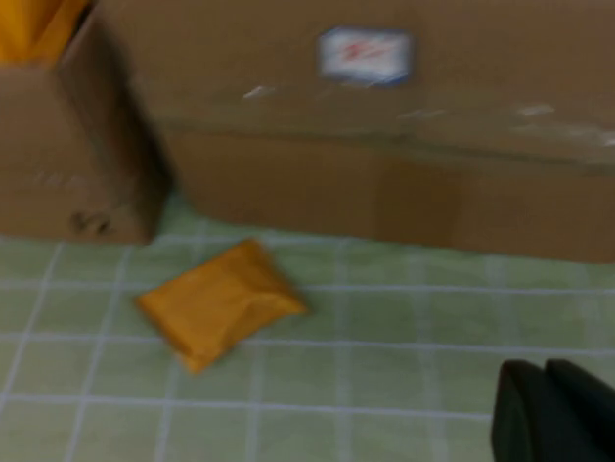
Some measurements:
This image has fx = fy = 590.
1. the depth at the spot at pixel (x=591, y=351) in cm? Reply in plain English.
Maybe 34.6 cm.
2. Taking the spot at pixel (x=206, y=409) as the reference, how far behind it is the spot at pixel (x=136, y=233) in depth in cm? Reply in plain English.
The spot at pixel (x=136, y=233) is farther by 6.0 cm.
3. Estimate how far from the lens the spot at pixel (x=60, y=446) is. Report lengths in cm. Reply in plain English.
Roughly 32.2 cm from the viewpoint.
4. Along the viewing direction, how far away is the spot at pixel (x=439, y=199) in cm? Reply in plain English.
It's about 35.3 cm away.
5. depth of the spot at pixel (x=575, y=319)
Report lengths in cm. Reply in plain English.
It's 36.1 cm away.
